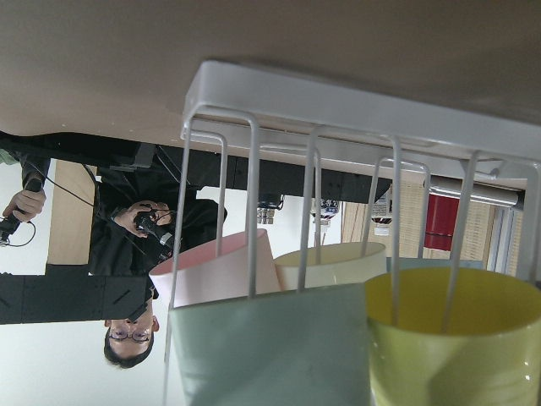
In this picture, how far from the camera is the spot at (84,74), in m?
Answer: 0.172
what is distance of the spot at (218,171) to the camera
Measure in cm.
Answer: 54.0
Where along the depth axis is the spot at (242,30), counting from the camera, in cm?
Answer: 10.4
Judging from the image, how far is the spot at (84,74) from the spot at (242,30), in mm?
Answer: 101
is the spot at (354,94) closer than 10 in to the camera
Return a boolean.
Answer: true
